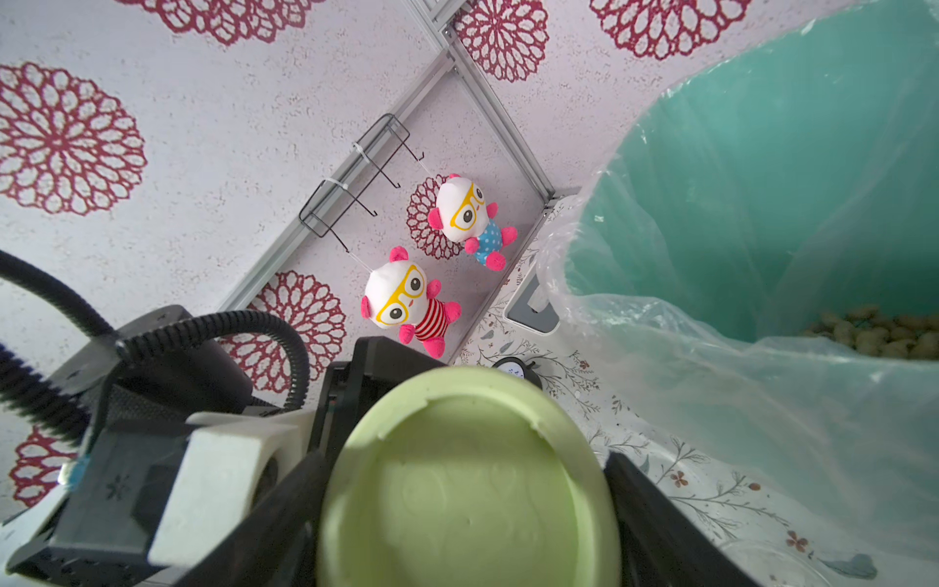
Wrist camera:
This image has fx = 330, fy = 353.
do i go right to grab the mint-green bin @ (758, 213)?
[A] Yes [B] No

[A] Yes

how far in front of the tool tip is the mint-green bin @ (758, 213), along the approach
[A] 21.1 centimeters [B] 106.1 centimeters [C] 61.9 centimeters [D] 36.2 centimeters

[A] 21.1 centimeters

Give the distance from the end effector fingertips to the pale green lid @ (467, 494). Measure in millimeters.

10 millimeters

